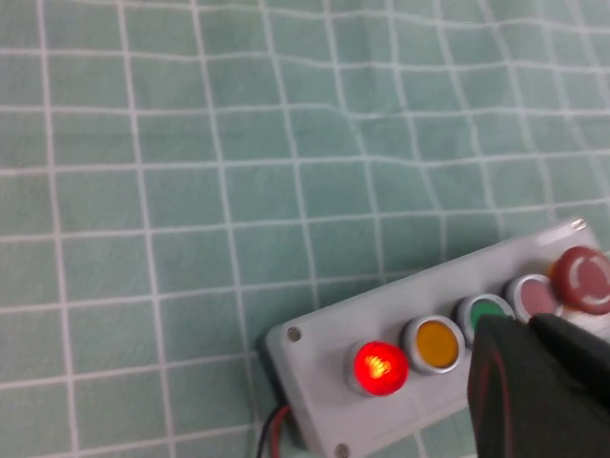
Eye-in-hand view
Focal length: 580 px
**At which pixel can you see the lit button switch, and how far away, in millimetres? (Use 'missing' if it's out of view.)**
(380, 368), 259 millimetres

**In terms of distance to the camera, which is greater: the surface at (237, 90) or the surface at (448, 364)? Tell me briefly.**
It's the surface at (237, 90).

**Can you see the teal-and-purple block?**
Nope

